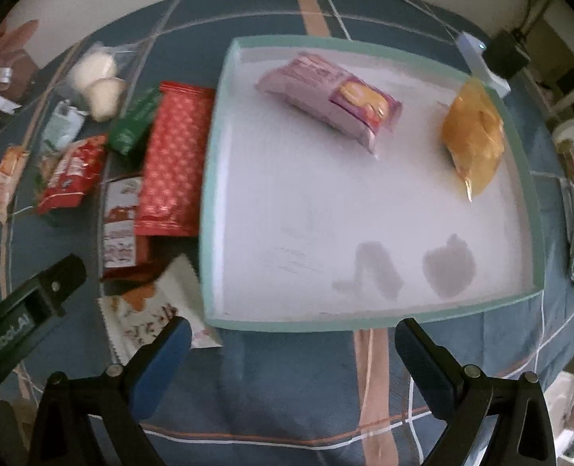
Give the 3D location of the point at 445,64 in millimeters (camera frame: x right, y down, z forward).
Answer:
(199, -219, 205)

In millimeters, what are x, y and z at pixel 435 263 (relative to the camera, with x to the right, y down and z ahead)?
(110, 21, 157)

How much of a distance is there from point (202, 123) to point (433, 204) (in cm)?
18.2

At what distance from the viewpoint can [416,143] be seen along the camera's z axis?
0.574 feet

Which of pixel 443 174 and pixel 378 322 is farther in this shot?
pixel 443 174

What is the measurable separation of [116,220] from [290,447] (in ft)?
0.667

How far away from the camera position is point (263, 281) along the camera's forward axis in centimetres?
15.3

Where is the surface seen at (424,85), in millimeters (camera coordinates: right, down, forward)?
(139, -155, 190)

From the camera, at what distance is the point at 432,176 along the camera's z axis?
0.170m

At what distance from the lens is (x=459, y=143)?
145mm

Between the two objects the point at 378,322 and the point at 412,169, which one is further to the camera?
the point at 412,169

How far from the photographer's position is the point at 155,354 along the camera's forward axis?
7.0 cm

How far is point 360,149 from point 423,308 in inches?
4.95

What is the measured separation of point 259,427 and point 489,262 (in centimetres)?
22.8

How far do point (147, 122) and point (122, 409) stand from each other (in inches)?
7.15

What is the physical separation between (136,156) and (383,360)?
237 millimetres

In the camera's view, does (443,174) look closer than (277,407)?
No

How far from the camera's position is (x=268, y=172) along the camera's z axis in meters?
0.167

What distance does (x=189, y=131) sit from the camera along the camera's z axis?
15.0cm

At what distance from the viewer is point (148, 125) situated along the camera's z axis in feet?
0.493

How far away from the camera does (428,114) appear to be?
0.182 metres
